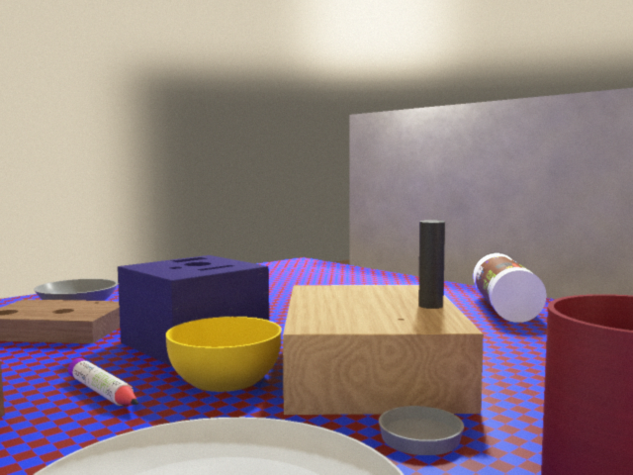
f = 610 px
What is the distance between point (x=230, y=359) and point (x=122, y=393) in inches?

3.1

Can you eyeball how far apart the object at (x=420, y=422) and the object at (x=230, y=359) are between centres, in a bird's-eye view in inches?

6.9

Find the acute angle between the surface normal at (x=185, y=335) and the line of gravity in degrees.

84

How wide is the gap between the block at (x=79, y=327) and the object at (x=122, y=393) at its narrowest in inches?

3.6

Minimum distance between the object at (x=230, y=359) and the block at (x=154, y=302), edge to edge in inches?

0.4

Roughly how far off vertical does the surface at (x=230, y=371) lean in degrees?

18

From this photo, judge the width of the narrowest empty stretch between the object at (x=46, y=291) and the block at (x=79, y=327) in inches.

0.7

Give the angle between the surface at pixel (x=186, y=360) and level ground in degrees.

82

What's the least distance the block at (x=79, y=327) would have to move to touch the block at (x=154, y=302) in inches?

1.0

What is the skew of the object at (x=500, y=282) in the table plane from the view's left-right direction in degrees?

85

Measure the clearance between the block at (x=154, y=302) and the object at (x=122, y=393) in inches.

2.4

